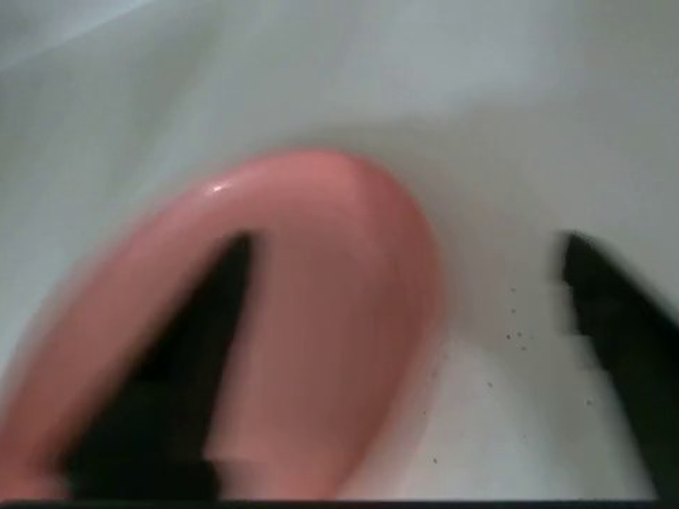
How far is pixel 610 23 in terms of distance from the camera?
0.545ft

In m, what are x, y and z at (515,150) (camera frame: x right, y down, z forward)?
(0.063, -0.037, 0.159)

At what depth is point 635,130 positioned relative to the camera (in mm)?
143

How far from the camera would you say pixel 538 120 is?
6.28 inches

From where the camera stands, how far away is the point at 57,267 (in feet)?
0.854

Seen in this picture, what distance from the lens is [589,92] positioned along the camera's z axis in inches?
6.11

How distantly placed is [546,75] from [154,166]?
20.6 centimetres

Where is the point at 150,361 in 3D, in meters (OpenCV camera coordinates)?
(-0.032, 0.018, 0.082)

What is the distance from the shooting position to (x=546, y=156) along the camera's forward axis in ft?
0.500

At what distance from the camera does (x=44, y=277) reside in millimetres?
260

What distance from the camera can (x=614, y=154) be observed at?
0.472ft

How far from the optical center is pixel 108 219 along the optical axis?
26.3 cm

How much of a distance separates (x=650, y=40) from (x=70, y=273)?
0.283 m

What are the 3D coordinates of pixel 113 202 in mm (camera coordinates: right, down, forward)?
(-123, -28, 267)
